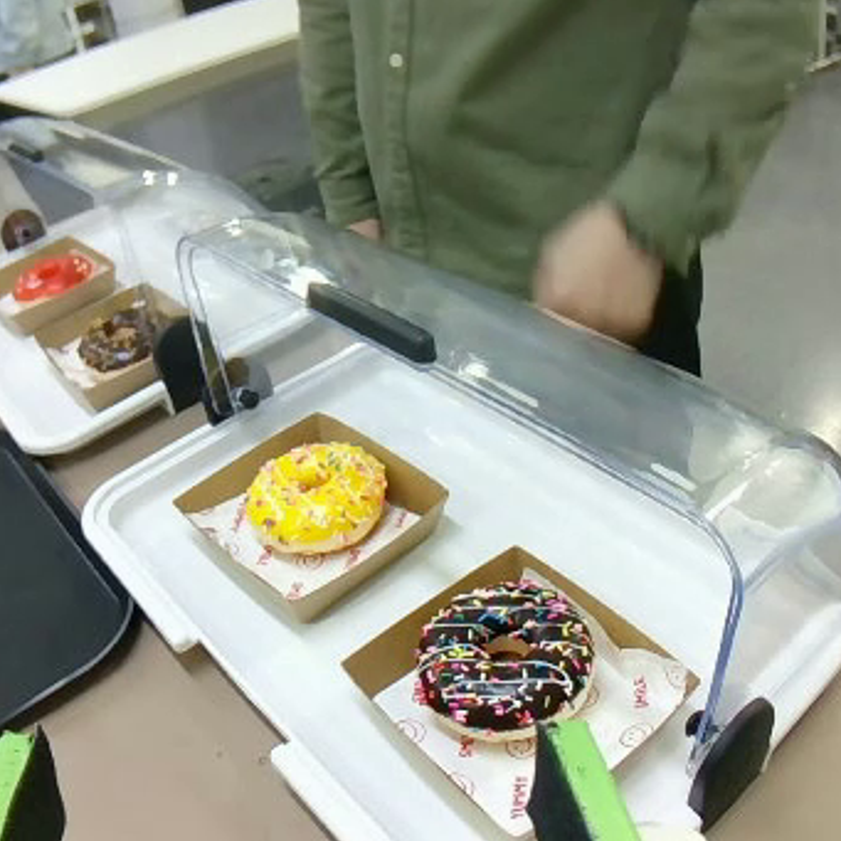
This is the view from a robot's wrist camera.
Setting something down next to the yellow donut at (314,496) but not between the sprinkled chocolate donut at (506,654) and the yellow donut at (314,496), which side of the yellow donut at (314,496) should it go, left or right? left
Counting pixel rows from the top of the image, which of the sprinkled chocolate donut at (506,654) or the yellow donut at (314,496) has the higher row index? the sprinkled chocolate donut
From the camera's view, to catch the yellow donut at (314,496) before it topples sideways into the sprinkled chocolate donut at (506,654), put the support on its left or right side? right
